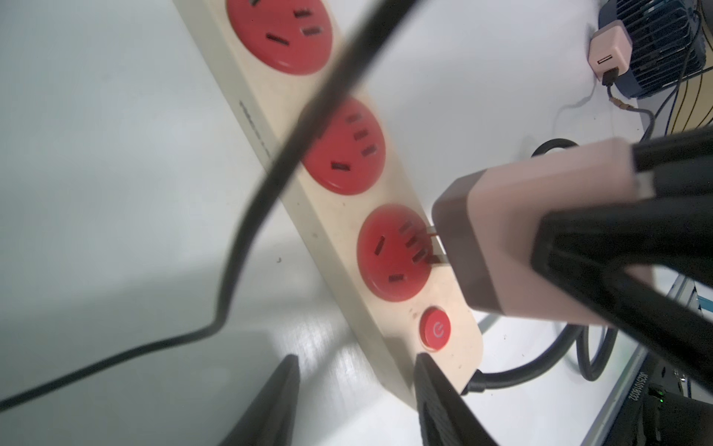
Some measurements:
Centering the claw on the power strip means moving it 29mm to the left and 90mm up.
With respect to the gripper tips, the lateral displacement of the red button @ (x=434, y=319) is 32mm to the right.
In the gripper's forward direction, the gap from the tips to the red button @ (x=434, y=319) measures 12mm.
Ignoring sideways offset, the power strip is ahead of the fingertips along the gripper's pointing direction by 32mm.
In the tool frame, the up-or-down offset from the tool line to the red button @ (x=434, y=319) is 8mm up.
